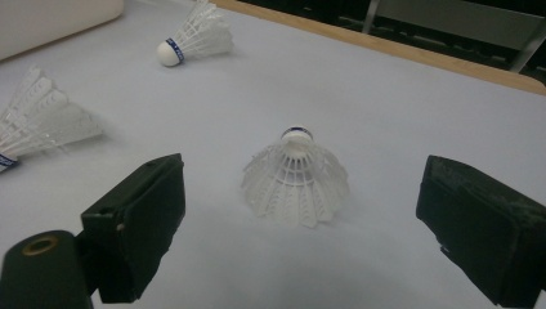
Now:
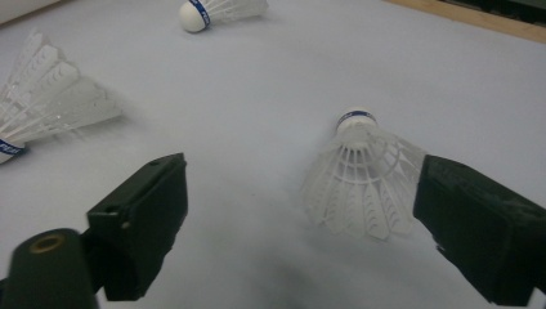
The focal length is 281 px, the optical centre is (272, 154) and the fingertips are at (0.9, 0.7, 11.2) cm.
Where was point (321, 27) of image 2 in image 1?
[279, 62]
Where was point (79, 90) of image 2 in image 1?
[67, 113]
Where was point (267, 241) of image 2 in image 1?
[218, 231]
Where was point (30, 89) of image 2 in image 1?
[25, 113]
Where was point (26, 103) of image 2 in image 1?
[22, 123]
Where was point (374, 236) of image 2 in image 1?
[305, 225]
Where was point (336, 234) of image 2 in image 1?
[275, 225]
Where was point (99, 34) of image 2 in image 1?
[87, 68]
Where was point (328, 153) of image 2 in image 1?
[271, 160]
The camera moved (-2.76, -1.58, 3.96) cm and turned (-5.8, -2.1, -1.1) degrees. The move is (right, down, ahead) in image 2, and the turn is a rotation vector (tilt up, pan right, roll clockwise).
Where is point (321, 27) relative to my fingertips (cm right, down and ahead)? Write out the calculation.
In image 1: (279, 62)
Lens distortion: small
With the camera's turn undone = (279, 62) rotated by (5.8, 2.1, 1.1) degrees = (292, 29)
Shift in x = 292 - 321 = -29 px
Pixels from centre = 292 - 272 = 20 px
Depth = (focal length · move right - pixels from centre · move ahead) / shift = (281 · (-2.76) - 20 · 3.96) / (-29) = (-775.56 - 79.2) / (-29) = -854.76 / (-29) = 29.5 cm
Right of the camera = (x - centre x) · depth / focal length = (321 - 272) · 29.5 / 281 = 5.1 cm
Down from the camera = (y - centre y) · depth / focal length = (27 - 154) · 29.5 / 281 = -13.3 cm
From the fingertips = (right, down, depth) - fingertips = (5.1, -13.3, 29.5) - (0.9, 0.7, 11.2) = (4.2, -14.0, 18.3) cm
Is that point where the fingertips would close? no
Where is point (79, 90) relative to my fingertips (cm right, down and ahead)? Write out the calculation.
In image 1: (67, 113)
Lens distortion: small
With the camera's turn undone = (67, 113) rotated by (5.8, 2.1, 1.1) degrees = (79, 81)
Shift in y = 81 - 90 = -9 px, too small to triangulate
Depth by eye ≈ 15.3 cm
Right of the camera = (x - centre x) · depth / focal length = (79 - 272) · 15.3 / 281 = -10.5 cm
Down from the camera = (y - centre y) · depth / focal length = (90 - 154) · 15.3 / 281 = -3.5 cm
From the fingertips = (right, down, depth) - fingertips = (-10.5, -3.5, 15.3) - (0.9, 0.7, 11.2) = (-11.4, -4.2, 4.1) cm
Is that point where the fingertips would close? no
